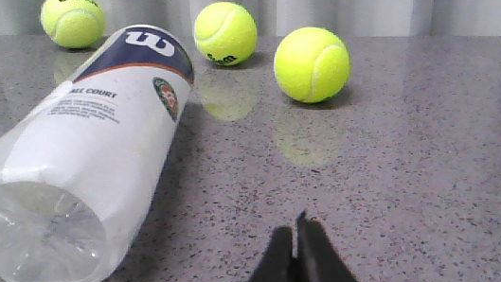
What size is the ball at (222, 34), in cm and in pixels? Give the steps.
True size ≈ 6.7 cm
Edges: (194, 34), (257, 34)
Size in pixels = 257 − 194 = 63 px
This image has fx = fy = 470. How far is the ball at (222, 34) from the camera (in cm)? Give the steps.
Distance = focal length × true size ÷ size in pixels = 470 × 6.7 ÷ 63 = 50.0 cm
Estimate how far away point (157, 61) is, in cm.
31.3
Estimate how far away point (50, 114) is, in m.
0.214
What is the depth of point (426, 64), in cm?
54.2
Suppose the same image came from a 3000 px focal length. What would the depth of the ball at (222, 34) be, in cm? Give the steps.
Distance = focal length × true size ÷ size in pixels = 3000 × 6.7 ÷ 63 = 319.0 cm
